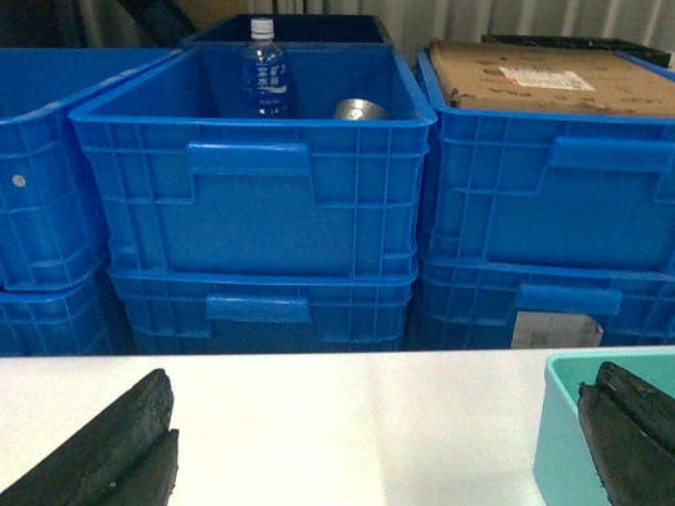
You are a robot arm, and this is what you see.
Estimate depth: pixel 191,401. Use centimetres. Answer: 43.2 centimetres.
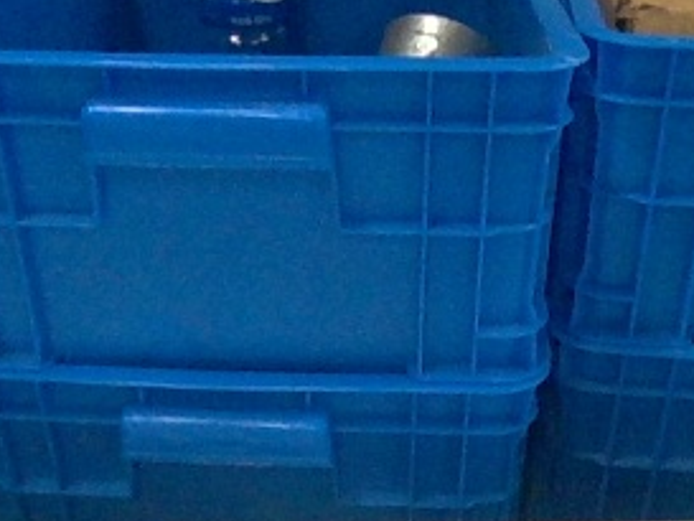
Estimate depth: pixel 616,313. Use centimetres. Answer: 52.2 centimetres.
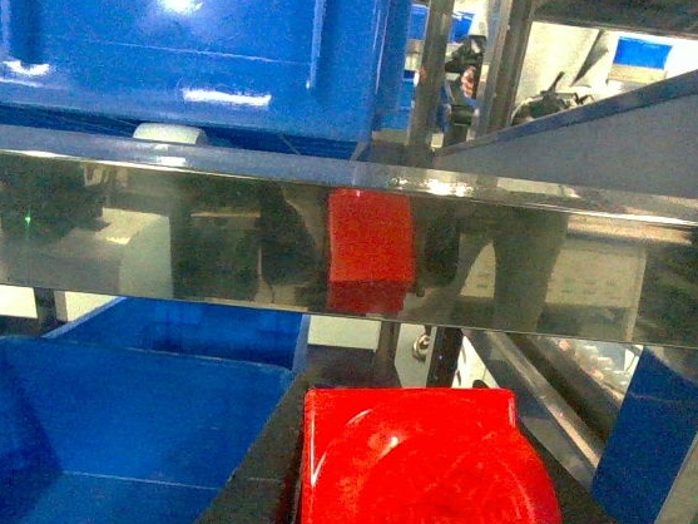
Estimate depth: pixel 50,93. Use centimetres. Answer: 17.3 centimetres.
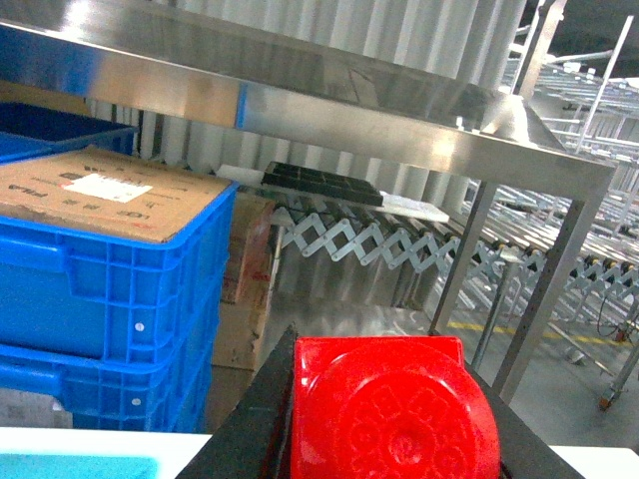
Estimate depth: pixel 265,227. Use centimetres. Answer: 109.3 centimetres.
